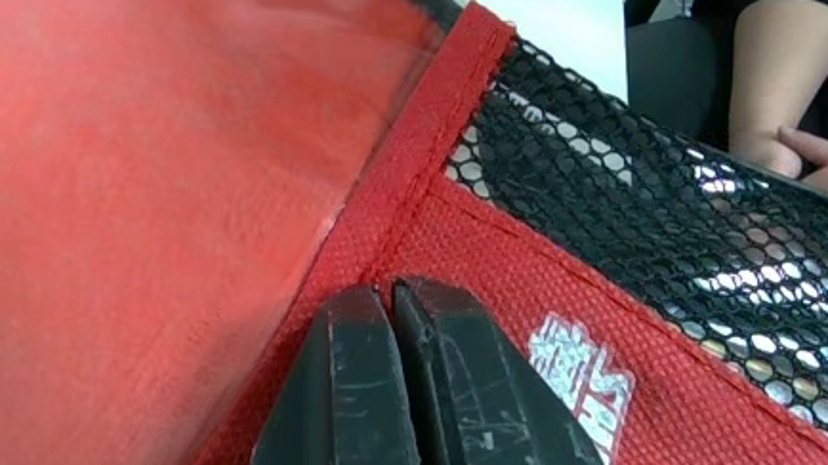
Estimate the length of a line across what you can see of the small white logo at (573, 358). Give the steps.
Actual size ≈ 1.8 cm
Edge pixels: (544, 318), (621, 424)
Size in pixels = √((621 - 544)² + (424 - 318)²) = 131 px
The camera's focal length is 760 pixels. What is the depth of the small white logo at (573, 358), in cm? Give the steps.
Distance = focal length · actual size / size in pixels = 760 · 1.8 / 131 = 10.4 cm
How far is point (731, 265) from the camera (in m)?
0.125
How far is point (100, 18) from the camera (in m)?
0.131
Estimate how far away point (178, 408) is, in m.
0.096
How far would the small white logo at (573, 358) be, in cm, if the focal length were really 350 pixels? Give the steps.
Distance = focal length · actual size / size in pixels = 350 · 1.8 / 131 = 4.8 cm
